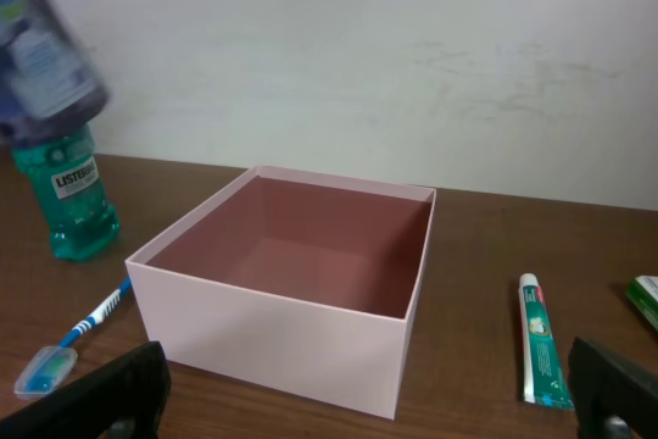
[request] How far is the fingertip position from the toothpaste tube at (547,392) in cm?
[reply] ~25.1 centimetres.
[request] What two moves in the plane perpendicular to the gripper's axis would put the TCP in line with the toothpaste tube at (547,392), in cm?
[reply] 13.6 centimetres right, 16.1 centimetres down.
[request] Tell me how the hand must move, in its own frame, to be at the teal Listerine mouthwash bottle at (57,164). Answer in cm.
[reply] 28.7 centimetres left, 3.6 centimetres down, 28.5 centimetres forward.
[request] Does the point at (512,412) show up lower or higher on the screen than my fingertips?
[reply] Lower.
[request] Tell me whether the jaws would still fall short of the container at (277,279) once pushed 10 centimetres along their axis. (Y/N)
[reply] Y.
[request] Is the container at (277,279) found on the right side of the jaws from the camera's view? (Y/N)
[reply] N.
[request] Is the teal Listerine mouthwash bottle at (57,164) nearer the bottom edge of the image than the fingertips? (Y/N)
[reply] N.
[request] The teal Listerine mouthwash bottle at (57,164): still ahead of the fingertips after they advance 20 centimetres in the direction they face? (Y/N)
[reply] Y.
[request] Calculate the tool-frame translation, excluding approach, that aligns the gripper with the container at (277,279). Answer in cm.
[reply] 8.4 centimetres left, 15.2 centimetres down.
